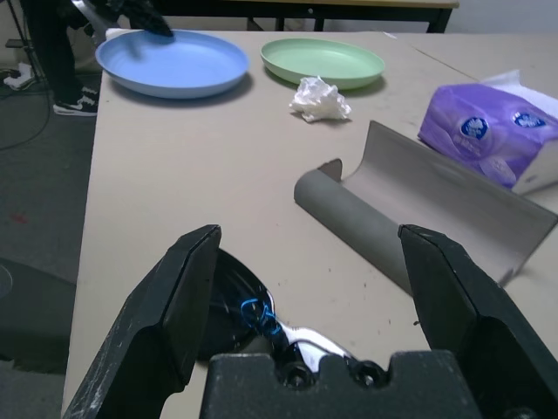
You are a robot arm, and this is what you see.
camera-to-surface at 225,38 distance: 25 in
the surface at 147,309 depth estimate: 3 in
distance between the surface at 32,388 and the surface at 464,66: 49 in
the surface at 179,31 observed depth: 20 in
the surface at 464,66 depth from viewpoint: 26 in
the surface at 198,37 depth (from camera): 21 in
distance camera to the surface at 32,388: 34 in
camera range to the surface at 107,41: 18 in
